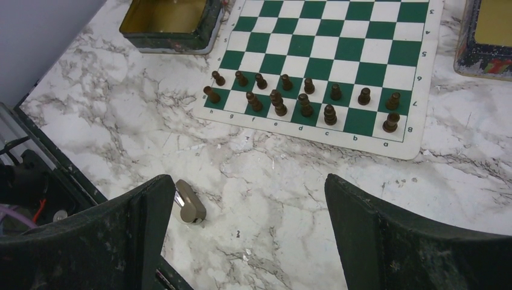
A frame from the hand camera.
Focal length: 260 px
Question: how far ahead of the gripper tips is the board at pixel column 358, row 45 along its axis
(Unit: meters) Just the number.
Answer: 0.282

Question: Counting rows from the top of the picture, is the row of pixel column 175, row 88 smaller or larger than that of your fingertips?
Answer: smaller

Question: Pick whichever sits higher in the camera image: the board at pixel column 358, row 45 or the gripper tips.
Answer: the board at pixel column 358, row 45

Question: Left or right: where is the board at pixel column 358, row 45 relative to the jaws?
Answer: right

